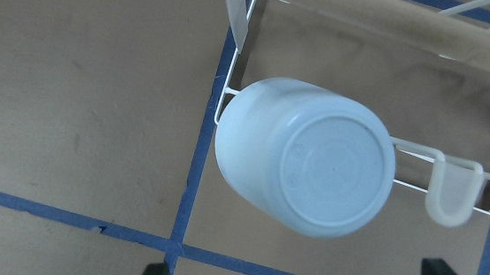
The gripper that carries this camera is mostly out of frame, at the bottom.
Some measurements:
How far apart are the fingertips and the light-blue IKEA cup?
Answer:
Roughly 47 mm.
